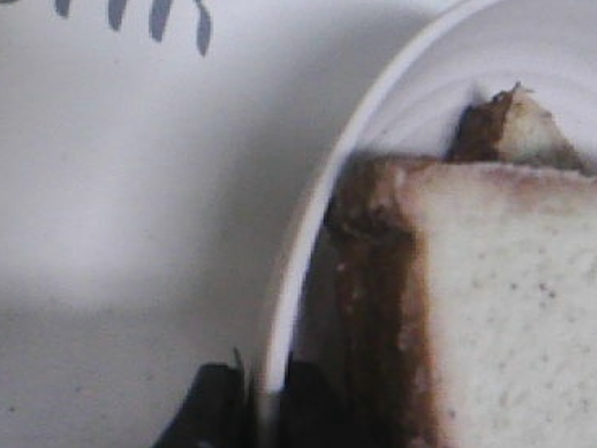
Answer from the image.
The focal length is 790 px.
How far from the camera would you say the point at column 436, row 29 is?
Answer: 5.6 inches.
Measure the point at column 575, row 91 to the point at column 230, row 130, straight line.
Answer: 3.3 inches.
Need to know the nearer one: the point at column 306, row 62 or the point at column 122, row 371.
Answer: The point at column 122, row 371.
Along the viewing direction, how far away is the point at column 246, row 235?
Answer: 7.0 inches.
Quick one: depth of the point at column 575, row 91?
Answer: 7.7 inches.
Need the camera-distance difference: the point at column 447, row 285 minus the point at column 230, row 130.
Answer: -2.3 inches.
